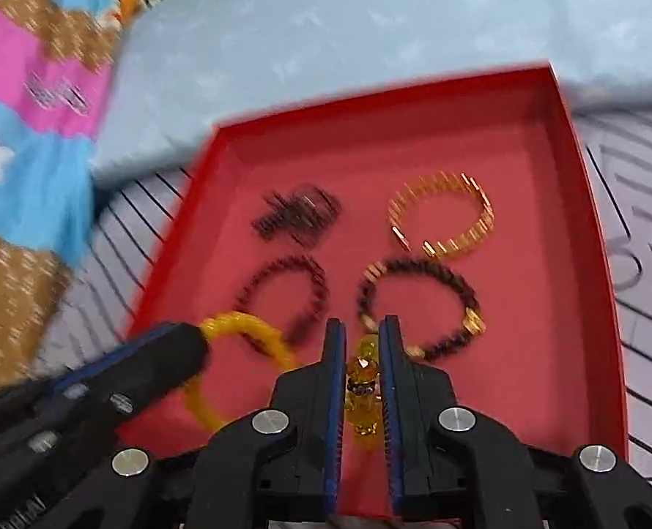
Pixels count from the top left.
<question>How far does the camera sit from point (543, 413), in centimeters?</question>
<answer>17.4</answer>
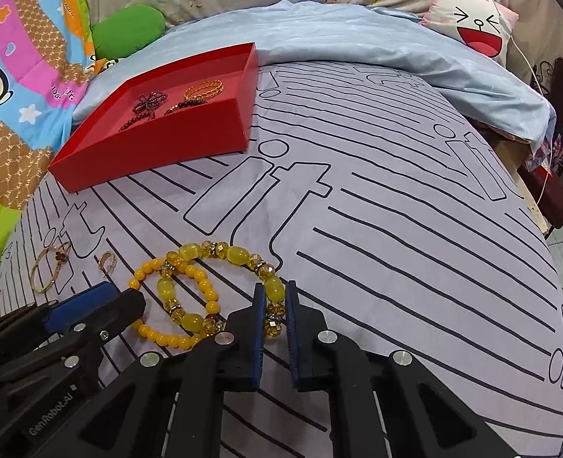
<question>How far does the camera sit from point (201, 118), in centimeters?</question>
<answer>16.3</answer>
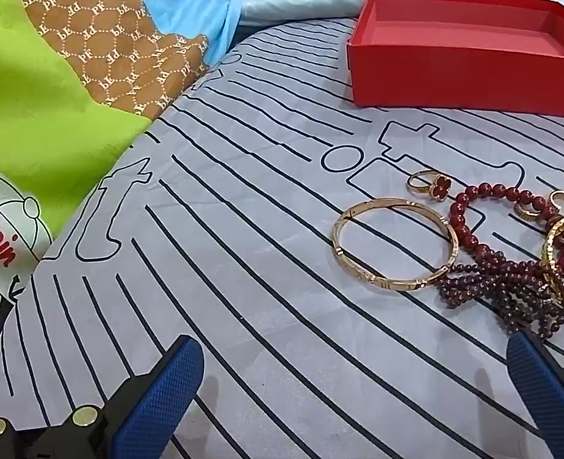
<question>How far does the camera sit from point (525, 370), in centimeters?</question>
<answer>8.6</answer>
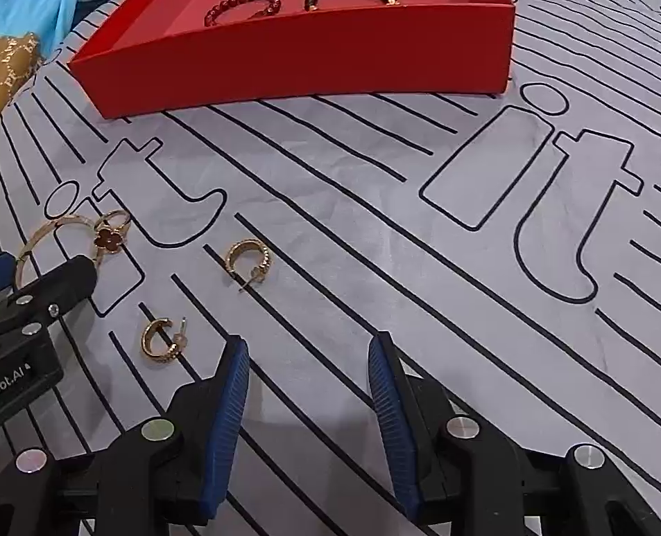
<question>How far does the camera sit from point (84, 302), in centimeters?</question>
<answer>16.9</answer>
